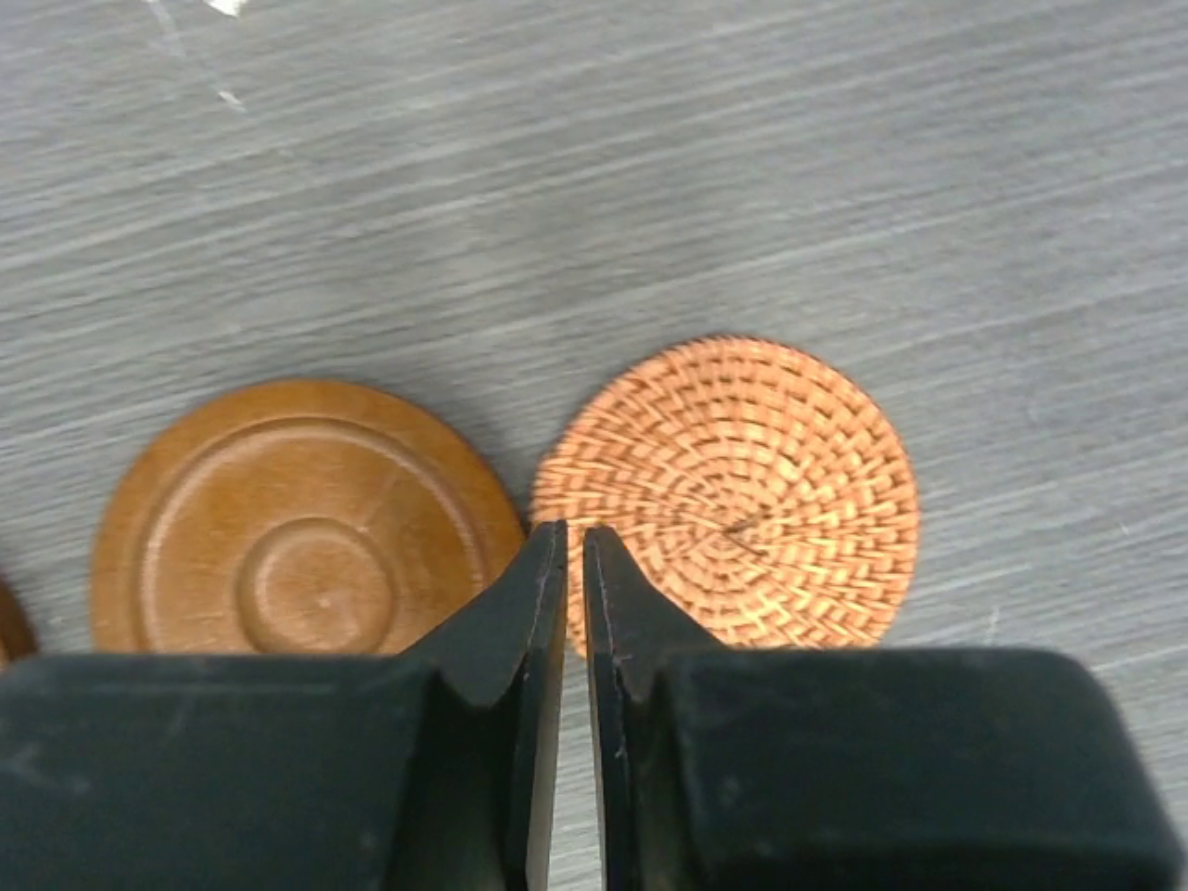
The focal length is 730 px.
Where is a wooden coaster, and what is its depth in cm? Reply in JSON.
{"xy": [303, 515], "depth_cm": 17.9}
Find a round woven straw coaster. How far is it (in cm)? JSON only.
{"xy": [748, 474], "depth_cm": 18.5}
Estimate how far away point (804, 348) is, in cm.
18.9
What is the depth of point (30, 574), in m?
0.19
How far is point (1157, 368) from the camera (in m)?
0.19
